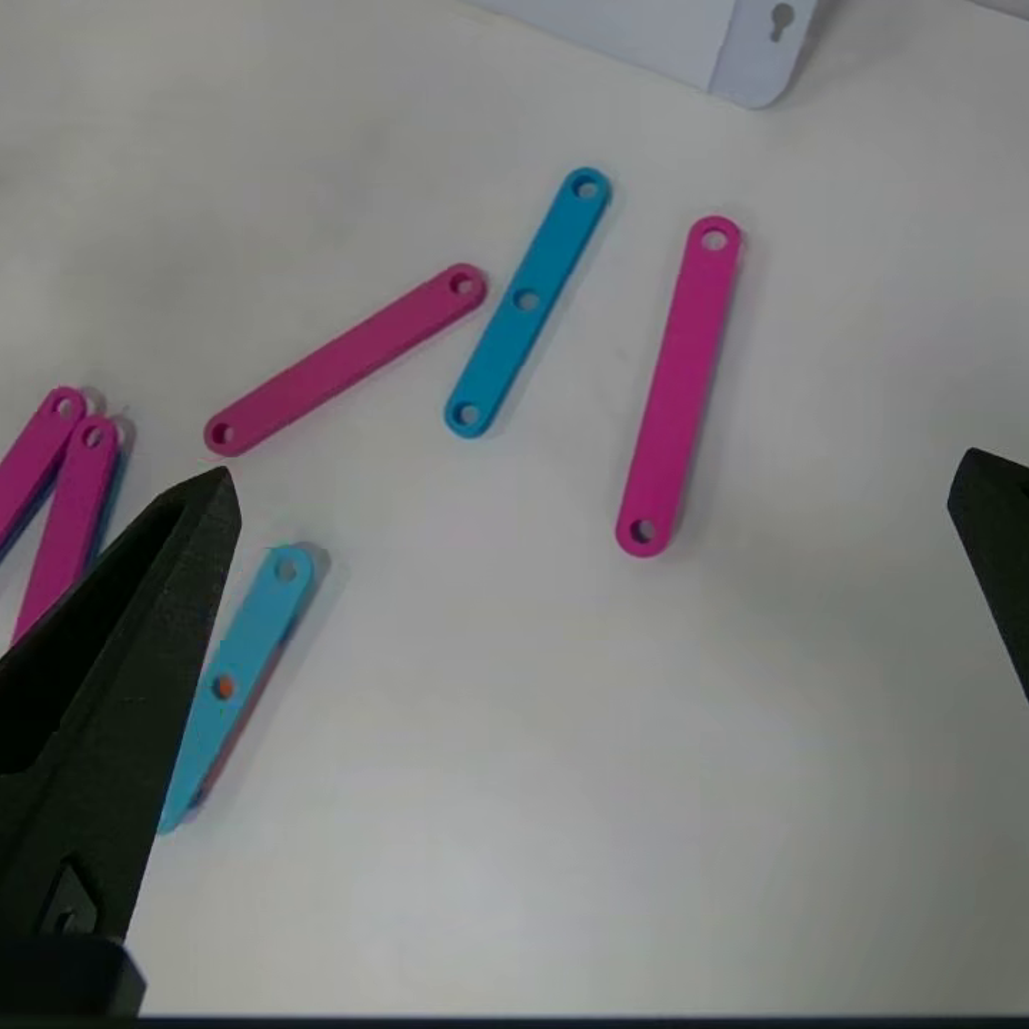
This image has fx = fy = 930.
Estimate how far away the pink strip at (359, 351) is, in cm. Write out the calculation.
True size ≈ 13.2 cm
Edges: (207, 446), (483, 275)
Size in the image = √((483 − 207)² + (446 − 275)²) = 325 px
Distance from the camera = focal length × true size / size in the image = 930 × 13.2 / 325 = 37.8 cm
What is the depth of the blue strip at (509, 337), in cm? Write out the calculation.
True size ≈ 11.9 cm
Edges: (457, 435), (597, 172)
Size in the image = √((597 − 457)² + (435 − 172)²) = 298 px
Distance from the camera = focal length × true size / size in the image = 930 × 11.9 / 298 = 37.1 cm
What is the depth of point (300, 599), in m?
0.36
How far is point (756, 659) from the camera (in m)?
0.33
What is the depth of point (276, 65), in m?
0.41
